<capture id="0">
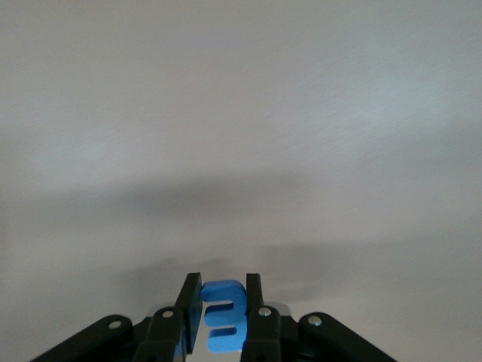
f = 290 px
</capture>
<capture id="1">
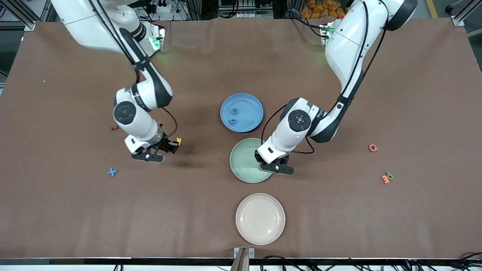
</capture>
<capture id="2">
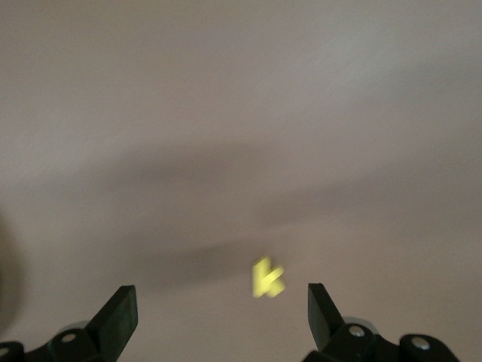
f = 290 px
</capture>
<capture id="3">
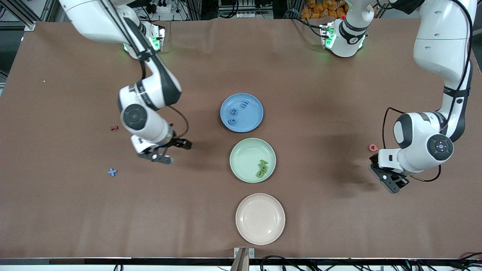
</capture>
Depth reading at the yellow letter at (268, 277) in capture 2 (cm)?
27cm
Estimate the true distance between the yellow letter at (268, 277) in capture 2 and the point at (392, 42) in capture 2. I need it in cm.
22cm
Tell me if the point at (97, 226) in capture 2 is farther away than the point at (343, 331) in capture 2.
yes
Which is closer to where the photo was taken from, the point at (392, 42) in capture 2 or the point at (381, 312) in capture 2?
the point at (392, 42) in capture 2
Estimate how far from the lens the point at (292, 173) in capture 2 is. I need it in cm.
25cm
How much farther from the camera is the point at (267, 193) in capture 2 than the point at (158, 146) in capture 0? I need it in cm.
5cm
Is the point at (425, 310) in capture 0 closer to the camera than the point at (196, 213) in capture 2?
yes
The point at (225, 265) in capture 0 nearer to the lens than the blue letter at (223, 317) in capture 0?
no
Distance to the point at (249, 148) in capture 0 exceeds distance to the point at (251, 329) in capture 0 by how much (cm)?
9cm
